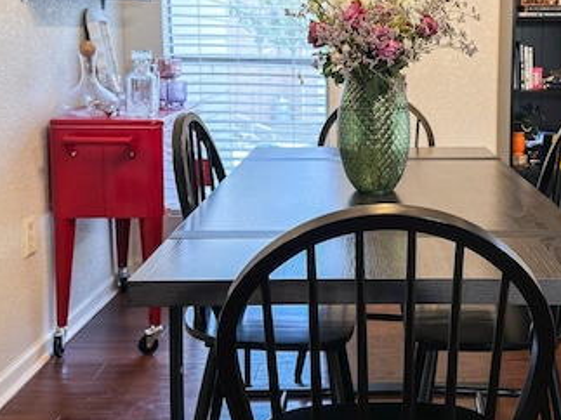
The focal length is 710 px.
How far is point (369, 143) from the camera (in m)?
1.734
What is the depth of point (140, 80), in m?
2.785
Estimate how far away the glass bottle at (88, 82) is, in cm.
289.1
